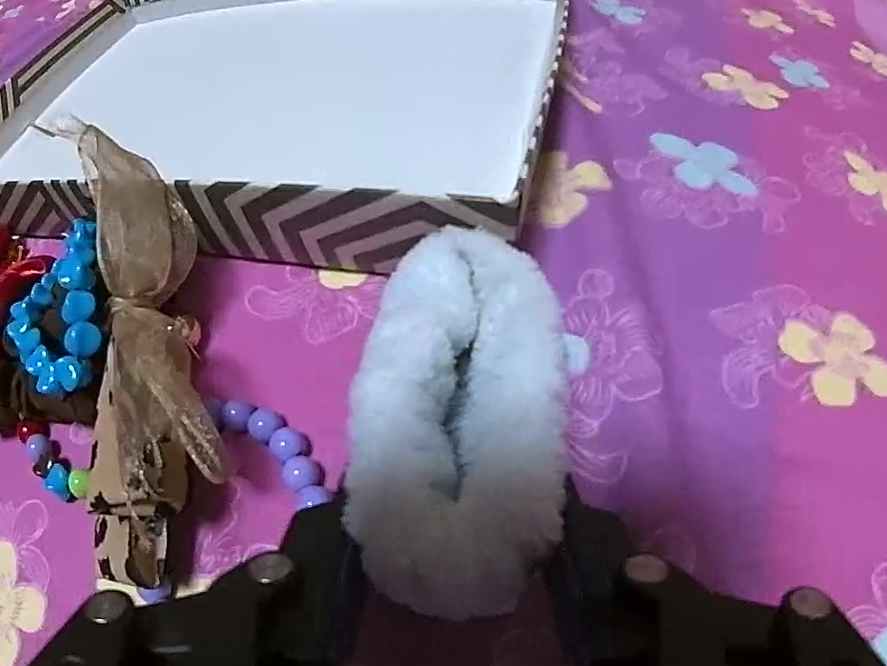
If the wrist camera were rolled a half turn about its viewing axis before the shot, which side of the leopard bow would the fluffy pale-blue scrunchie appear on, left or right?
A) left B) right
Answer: A
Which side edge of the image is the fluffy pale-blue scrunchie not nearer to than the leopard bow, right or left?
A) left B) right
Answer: A
